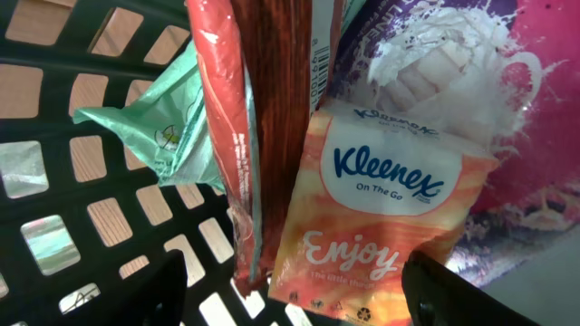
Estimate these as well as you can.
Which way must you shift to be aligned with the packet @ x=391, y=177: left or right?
Right.

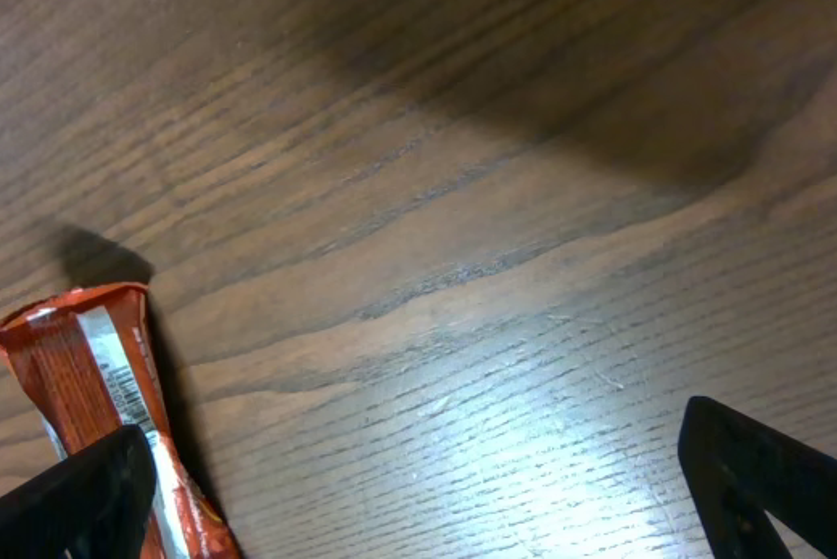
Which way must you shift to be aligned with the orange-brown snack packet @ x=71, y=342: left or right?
Left.

